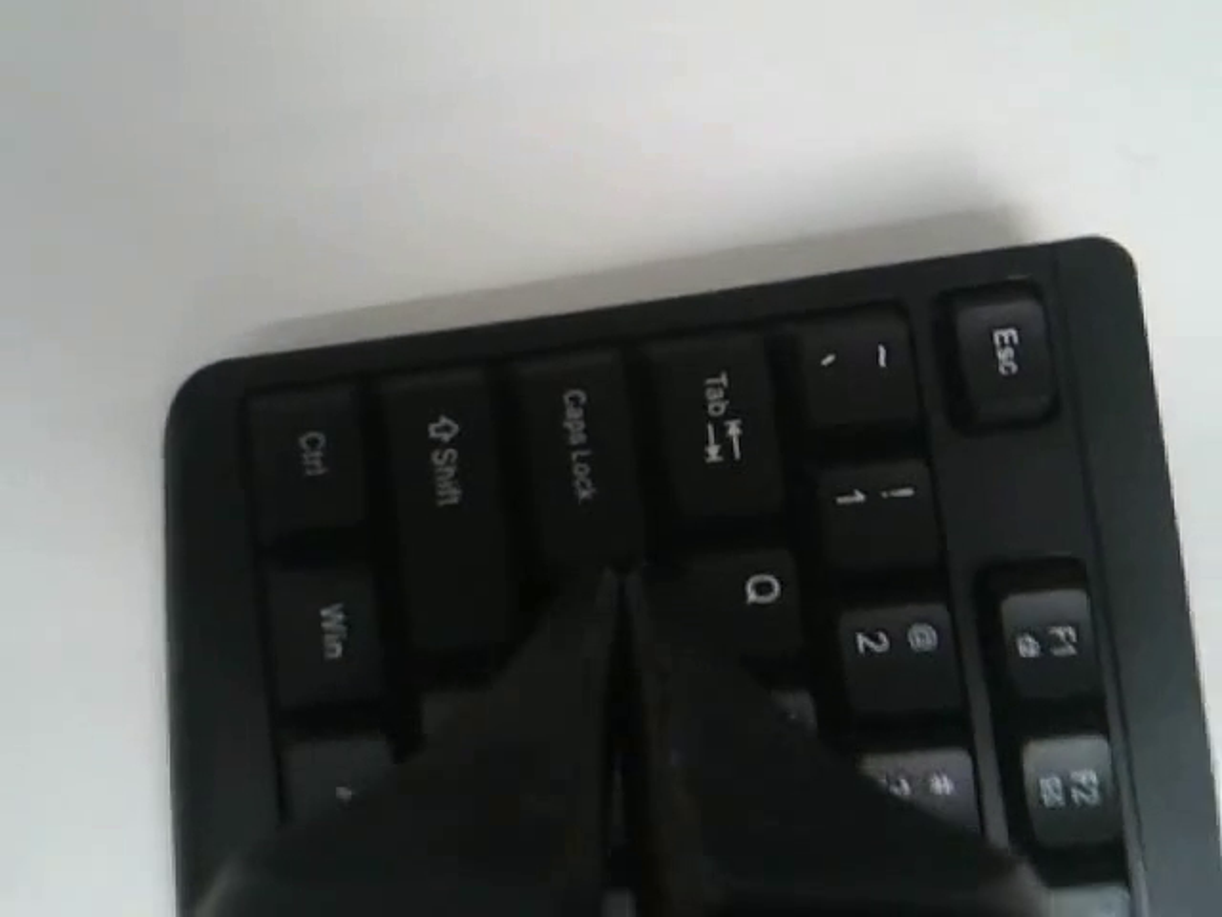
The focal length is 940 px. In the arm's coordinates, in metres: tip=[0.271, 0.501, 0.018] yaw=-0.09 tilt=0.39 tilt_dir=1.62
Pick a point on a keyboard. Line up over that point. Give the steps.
Keyboard: at (898, 469)
Spot straight below the gripper: (625, 646)
Error right in the image ≈ 0.036 m
Error up in the image ≈ 0.028 m
Image right, in the arm's axes = (cos(yaw), sin(yaw)) = (cos(-0.09), sin(-0.09)) = (0.996, -0.090)
Image up, in the arm's axes = (-sin(yaw), cos(yaw)) = (0.090, 0.996)
Move = error right × image right + error up × image up = 0.036 × (0.996, -0.090) + 0.028 × (0.090, 0.996) = (0.038, 0.025) m
New position = tip + move = (0.271, 0.501) + (0.038, 0.025) = (0.309, 0.526) m
Distance to move = √(0.038² + 0.025²) = 0.045 m
Lined up before moving (within 0.02 m)? 0.045 ≥ 0.02, so no
